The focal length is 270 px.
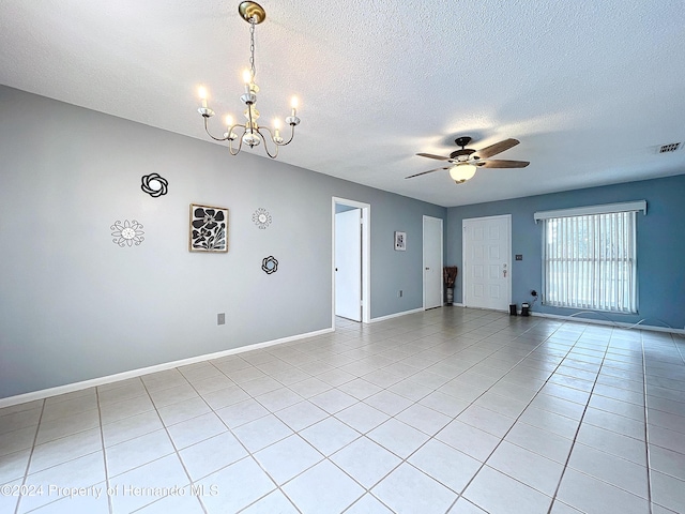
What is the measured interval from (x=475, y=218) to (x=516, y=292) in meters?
1.90

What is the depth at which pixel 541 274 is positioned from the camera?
5.57 m

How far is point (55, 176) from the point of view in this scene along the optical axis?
2393 mm

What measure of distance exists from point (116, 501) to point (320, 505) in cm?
100

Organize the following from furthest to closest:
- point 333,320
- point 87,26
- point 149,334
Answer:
point 333,320 > point 149,334 > point 87,26

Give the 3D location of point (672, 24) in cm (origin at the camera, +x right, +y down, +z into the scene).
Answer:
(187, -132, 154)

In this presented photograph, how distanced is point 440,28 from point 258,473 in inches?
108

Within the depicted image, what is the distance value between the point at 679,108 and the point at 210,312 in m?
5.02

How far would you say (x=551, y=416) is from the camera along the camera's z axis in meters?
2.06

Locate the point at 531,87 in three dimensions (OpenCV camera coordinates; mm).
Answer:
(1474, -1323, 2119)

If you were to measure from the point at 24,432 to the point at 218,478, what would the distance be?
5.18 ft

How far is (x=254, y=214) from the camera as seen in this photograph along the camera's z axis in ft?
11.8

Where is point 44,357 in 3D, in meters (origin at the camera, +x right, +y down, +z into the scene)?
(-2.56, 0.86, 2.33)

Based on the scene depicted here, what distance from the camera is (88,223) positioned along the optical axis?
2.53 meters

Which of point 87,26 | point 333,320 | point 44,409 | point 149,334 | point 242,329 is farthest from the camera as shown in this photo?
point 333,320

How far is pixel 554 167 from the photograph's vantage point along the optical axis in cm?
396

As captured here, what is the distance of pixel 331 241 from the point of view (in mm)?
4445

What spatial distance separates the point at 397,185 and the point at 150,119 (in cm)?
375

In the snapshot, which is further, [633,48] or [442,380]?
[442,380]

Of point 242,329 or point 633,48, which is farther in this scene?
point 242,329

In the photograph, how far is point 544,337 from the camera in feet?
13.5

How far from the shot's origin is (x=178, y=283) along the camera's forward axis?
9.88 feet

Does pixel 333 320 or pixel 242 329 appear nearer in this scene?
pixel 242 329
